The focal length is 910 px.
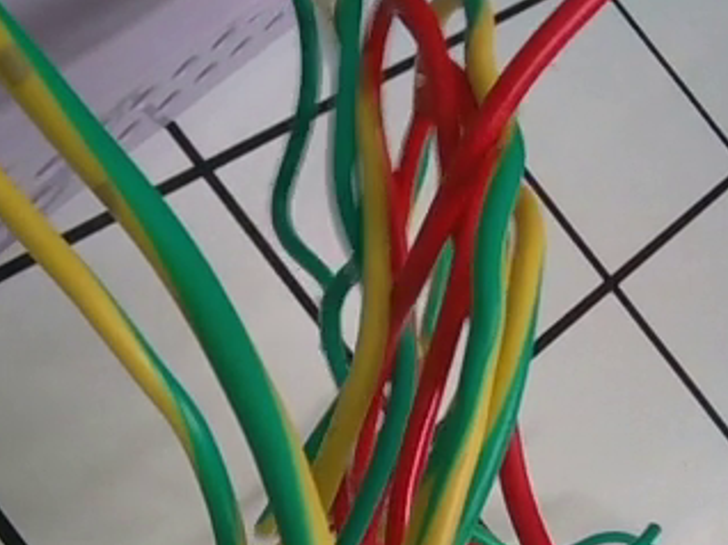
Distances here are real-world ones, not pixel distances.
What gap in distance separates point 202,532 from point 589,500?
119 millimetres

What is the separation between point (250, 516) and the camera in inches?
8.83

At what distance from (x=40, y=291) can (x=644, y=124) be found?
0.761 feet

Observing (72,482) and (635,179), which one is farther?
(635,179)

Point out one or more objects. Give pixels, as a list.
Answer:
- cables [408,383]

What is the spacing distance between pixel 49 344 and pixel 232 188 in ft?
0.23

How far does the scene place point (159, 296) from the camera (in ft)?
0.79

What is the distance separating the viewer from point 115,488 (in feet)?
0.70

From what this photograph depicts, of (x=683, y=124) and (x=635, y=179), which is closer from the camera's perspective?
(x=635, y=179)

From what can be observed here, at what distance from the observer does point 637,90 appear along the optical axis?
356mm

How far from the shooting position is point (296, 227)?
265 millimetres

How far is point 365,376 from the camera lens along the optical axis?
0.09 meters

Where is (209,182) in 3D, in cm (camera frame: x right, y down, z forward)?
(-4.4, -2.5, 26.1)

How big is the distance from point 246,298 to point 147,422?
1.79 inches

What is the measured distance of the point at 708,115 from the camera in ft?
1.21

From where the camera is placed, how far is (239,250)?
0.26 meters

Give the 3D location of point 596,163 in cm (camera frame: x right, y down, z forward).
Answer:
(8.3, -3.8, 32.9)
